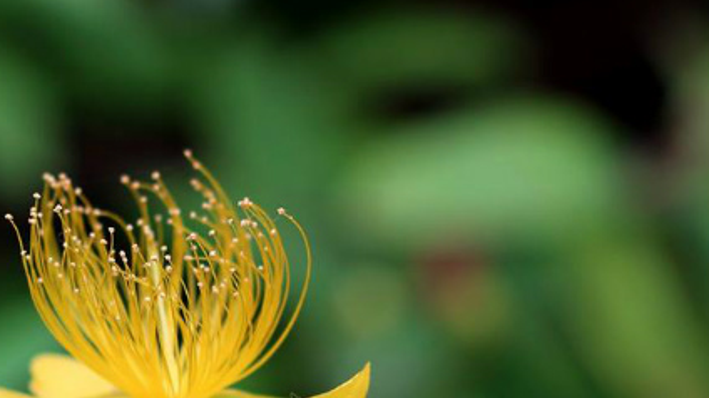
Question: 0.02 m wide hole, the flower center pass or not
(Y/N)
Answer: N

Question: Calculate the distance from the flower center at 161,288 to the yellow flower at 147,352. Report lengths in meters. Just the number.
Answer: 0.008

